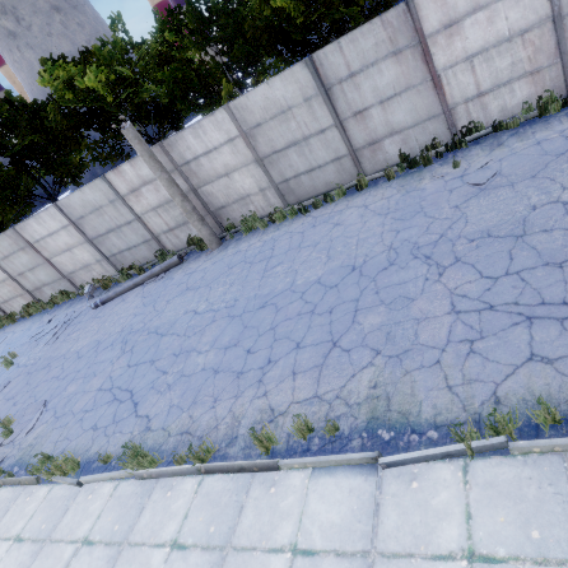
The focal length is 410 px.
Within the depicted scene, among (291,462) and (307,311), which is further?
(307,311)

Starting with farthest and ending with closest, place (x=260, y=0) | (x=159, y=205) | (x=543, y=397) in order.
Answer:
(x=159, y=205), (x=260, y=0), (x=543, y=397)

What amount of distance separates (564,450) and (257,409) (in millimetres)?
4550

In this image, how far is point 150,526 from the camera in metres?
6.31

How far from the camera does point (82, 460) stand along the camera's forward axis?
8.77 meters

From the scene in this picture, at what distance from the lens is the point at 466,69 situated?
9.93 metres

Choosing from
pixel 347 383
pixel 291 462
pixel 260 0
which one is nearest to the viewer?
pixel 291 462

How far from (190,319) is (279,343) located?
3982 millimetres

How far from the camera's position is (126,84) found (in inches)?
735

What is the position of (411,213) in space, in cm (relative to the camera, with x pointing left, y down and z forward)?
(-304, -167, 929)

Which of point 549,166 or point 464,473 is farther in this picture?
point 549,166

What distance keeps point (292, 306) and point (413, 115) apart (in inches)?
259

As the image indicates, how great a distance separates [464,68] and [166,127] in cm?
1580

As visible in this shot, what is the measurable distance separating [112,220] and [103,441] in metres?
10.3

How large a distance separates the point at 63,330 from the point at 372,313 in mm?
13703

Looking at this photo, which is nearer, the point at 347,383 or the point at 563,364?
the point at 563,364

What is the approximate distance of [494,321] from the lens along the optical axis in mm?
5580

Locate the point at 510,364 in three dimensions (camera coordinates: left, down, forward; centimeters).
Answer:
(-291, 104, 493)

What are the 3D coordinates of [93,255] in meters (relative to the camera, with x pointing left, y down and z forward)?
(8.02, -1.24, 18.55)

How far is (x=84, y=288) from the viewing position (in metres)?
19.7

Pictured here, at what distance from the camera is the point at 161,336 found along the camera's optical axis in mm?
11430

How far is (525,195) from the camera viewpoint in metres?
7.44

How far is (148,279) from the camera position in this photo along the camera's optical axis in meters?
15.8
